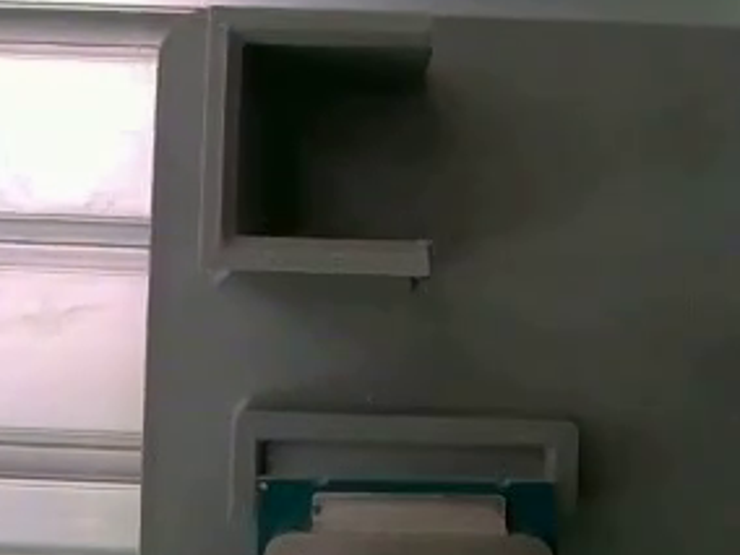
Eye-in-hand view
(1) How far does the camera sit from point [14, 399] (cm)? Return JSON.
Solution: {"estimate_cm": 19.3}
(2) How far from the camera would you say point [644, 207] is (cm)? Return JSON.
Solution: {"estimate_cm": 18.8}
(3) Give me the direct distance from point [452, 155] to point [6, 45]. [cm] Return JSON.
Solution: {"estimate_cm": 8.7}
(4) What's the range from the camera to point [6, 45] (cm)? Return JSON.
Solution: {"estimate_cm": 19.4}
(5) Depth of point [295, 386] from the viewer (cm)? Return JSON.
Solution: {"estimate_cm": 18.6}
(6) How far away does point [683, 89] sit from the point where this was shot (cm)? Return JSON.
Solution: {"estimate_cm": 18.8}
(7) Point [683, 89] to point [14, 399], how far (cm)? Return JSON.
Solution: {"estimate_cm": 13.6}
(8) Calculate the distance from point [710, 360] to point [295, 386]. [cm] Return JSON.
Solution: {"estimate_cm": 7.5}
